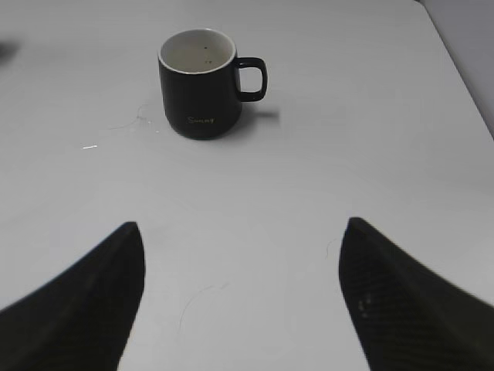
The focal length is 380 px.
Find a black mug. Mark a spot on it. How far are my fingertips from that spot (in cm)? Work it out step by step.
Where the fingertips would meet: pixel (244, 250), depth ~ 12.1 cm
Black mug: pixel (199, 82), depth ~ 36.8 cm
Forward = object depth - fingertip depth = 36.8 - 12.1 = 24.7 cm
Right of the fingertips ~ -4.6 cm
Down from the fingertips ~ -11.2 cm
Straight-line distance = sqrt(forward**2 + right**2 + down**2) = sqrt(24.7**2 + (-4.6)**2 + (-11.2)**2) = 27.5 cm
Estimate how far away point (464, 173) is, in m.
0.40
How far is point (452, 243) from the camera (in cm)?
35.0
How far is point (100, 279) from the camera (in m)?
0.09
